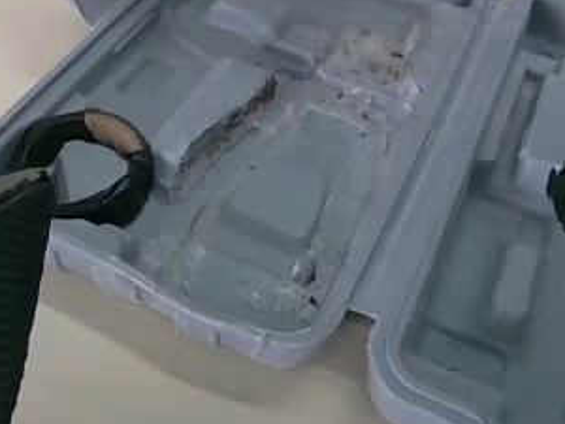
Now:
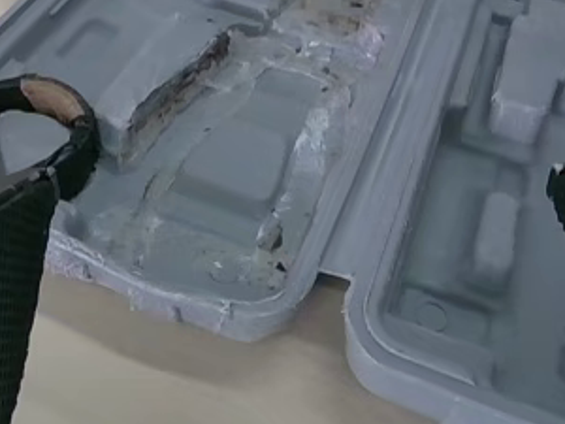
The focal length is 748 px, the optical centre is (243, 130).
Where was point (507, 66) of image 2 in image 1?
[536, 124]
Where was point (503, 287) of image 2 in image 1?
[518, 334]
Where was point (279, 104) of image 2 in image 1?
[320, 147]
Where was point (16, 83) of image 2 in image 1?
[80, 116]
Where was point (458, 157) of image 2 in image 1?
[484, 208]
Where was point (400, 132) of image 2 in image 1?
[430, 182]
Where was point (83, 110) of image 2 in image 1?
[141, 145]
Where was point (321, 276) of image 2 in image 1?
[349, 313]
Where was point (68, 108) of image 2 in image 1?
[127, 142]
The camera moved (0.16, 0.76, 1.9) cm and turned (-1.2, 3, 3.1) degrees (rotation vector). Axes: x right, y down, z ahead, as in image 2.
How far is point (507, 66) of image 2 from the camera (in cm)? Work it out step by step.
Same point in image 1: (536, 124)
Lens distortion: small
Corrected for the turn = (536, 124) rotated by (1.2, -3, -3.1) degrees = (491, 94)
Shift in y = 94 - 66 = 28 px
Pixels from centre = 94 - 130 = -36 px
Depth = (focal length * move down - pixels from centre * move ahead) / shift = (748 * 0.76 - (-36) * 1.9) / 28 = (568.48 - (-68.4)) / 28 = 636.88 / 28 = 22.7 cm
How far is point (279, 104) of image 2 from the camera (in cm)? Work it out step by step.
Same point in image 1: (320, 147)
Lens distortion: small
Corrected for the turn = (320, 147) rotated by (1.2, -3, -3.1) degrees = (281, 128)
Shift in y = 128 - 104 = 24 px
Pixels from centre = 128 - 130 = -2 px
Depth = (focal length * move down - pixels from centre * move ahead) / shift = (748 * 0.76 - (-2) * 1.9) / 24 = (568.48 - (-3.8)) / 24 = 572.28 / 24 = 23.8 cm
